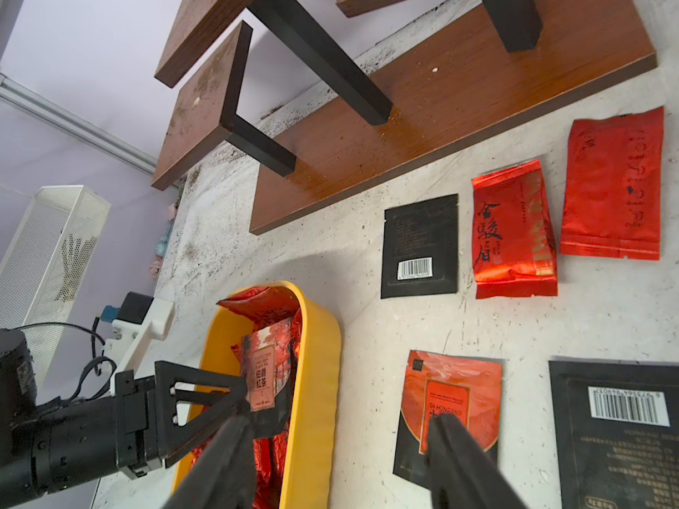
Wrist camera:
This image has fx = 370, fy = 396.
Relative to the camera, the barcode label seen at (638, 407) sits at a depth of 212 millimeters.
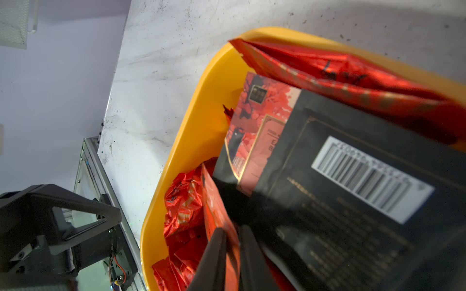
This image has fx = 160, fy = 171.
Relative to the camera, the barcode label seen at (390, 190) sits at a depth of 63 millimeters.
